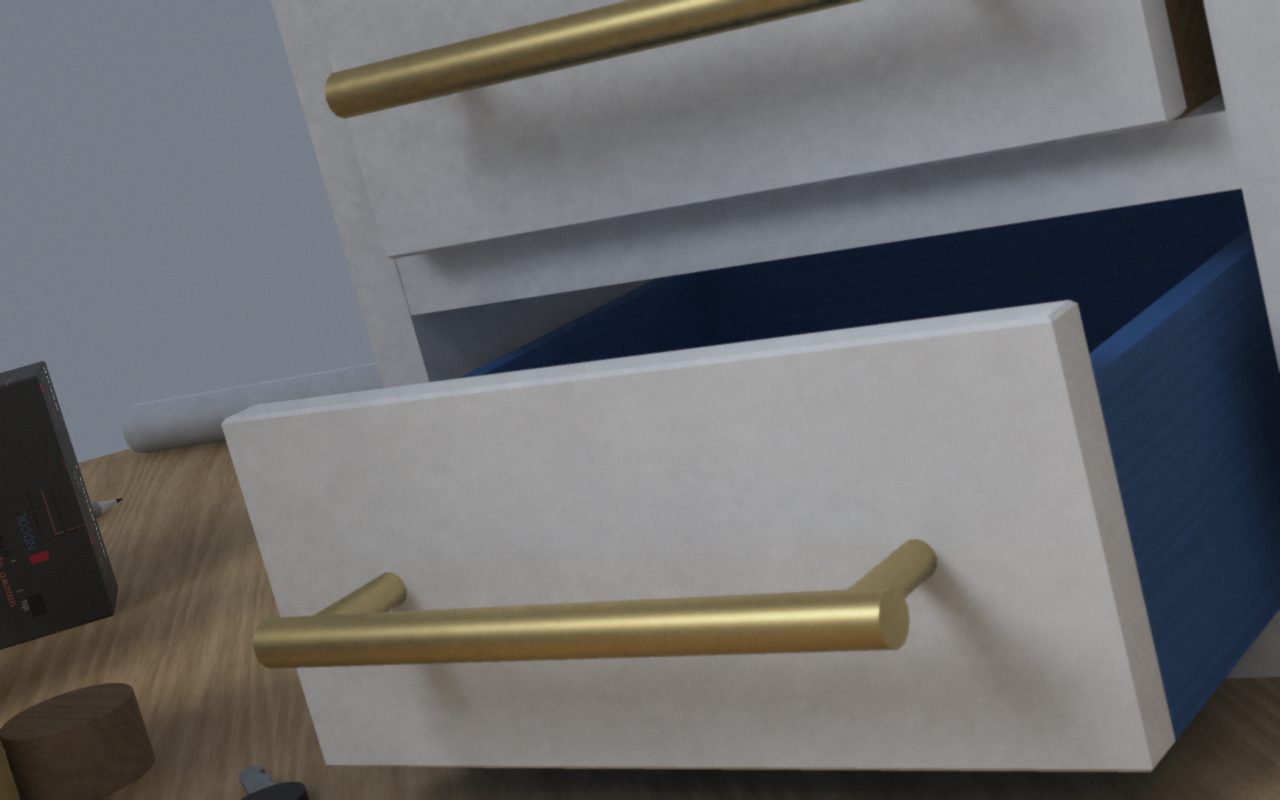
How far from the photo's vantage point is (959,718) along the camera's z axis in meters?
0.423

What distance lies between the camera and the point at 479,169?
0.533 metres

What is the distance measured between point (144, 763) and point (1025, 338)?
0.323 m

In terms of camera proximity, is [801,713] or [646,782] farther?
[646,782]

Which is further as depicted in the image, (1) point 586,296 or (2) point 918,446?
(1) point 586,296

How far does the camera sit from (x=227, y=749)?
0.614 m

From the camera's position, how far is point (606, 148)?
511 millimetres

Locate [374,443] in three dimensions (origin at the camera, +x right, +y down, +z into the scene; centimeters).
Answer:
(-5.8, 0.9, 48.3)

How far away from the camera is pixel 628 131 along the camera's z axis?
50.7 cm

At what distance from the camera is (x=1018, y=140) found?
455 mm

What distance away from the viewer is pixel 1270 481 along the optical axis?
471mm

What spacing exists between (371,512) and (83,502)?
34.8 centimetres

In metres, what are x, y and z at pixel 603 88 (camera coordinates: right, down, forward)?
(-0.008, -0.071, 0.507)

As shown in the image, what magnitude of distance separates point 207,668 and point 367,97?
0.263m

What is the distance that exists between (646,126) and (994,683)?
159 mm

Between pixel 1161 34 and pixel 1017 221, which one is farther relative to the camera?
pixel 1017 221

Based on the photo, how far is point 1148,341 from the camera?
1.394 feet
